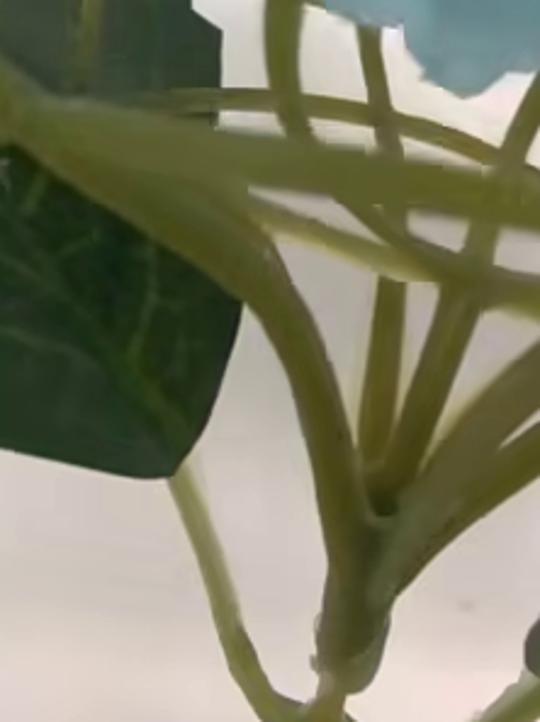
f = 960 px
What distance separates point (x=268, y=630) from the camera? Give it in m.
0.200 m

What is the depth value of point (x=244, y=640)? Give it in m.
0.199 m

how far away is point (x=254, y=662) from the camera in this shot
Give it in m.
0.201 m

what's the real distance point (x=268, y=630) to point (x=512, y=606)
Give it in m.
0.054 m

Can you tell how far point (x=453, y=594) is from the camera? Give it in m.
0.206 m

